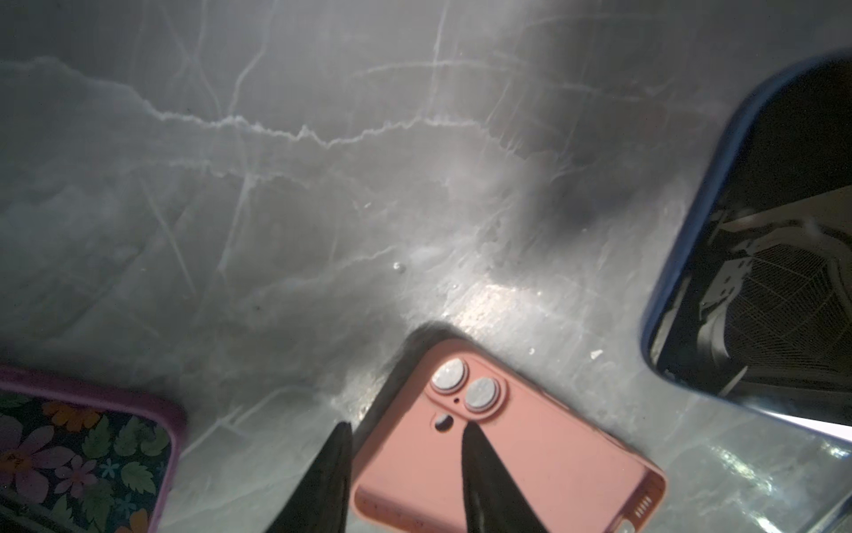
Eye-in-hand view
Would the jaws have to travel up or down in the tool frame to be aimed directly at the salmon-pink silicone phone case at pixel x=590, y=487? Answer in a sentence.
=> To aim directly at the salmon-pink silicone phone case at pixel x=590, y=487, the end effector must shift, in its own frame, down.
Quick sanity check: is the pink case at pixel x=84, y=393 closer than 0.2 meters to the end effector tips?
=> yep
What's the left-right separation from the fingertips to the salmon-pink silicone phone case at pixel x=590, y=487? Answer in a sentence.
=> I need to move sideways to line up with the salmon-pink silicone phone case at pixel x=590, y=487, and the move is 4 inches right.
